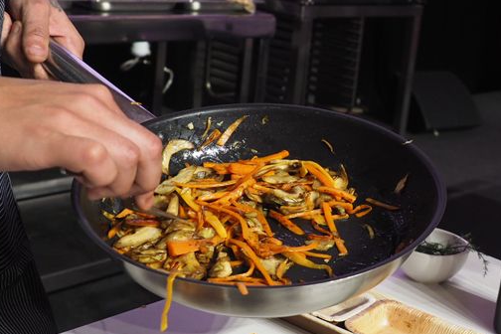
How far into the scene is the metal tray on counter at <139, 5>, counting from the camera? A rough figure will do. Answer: Around 230 centimeters.
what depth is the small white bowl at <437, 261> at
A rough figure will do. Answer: 114 centimeters or so.
